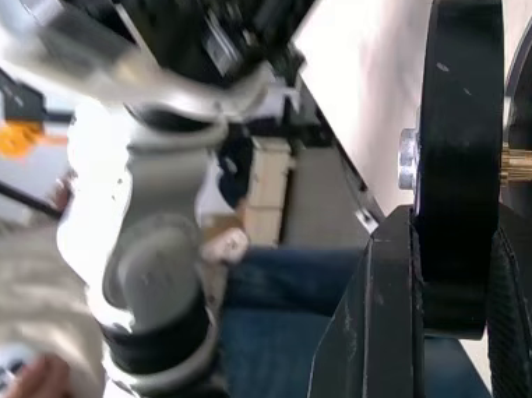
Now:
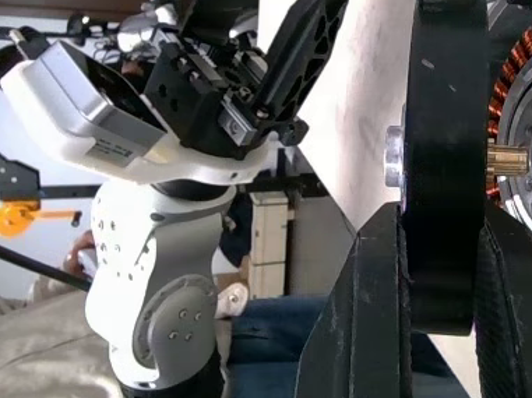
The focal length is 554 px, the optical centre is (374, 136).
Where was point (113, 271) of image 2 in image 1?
[88, 202]
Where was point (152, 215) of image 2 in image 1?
[129, 146]
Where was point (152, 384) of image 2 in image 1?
[128, 326]
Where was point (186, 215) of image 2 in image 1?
[165, 148]
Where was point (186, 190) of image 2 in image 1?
[168, 122]
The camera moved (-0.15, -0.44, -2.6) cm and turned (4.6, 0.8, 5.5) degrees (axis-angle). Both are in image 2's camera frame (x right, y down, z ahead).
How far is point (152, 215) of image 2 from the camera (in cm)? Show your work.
Same point in image 1: (129, 146)
Lens distortion: small
With the camera's turn undone = (129, 146) rotated by (-4.6, -0.8, -5.5) degrees = (122, 215)
Parallax in x = 122 - 152 = -30 px
Pixels from centre = 122 - 374 = -252 px
Depth = (focal length * move right - pixels from centre * move ahead) / parallax = (554 * (-0.15) - (-252) * (-2.6)) / (-30) = (-83.1 - 655.2) / (-30) = -738.3 / (-30) = 24.6 cm
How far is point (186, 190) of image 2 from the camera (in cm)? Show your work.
Same point in image 1: (168, 122)
Lens distortion: small
With the camera's turn undone = (168, 122) rotated by (-4.6, -0.8, -5.5) degrees = (160, 187)
Parallax in x = 160 - 186 = -26 px
Pixels from centre = 160 - 374 = -214 px
Depth = (focal length * move right - pixels from centre * move ahead) / parallax = (554 * (-0.15) - (-214) * (-2.6)) / (-26) = (-83.1 - 556.4) / (-26) = -639.5 / (-26) = 24.6 cm
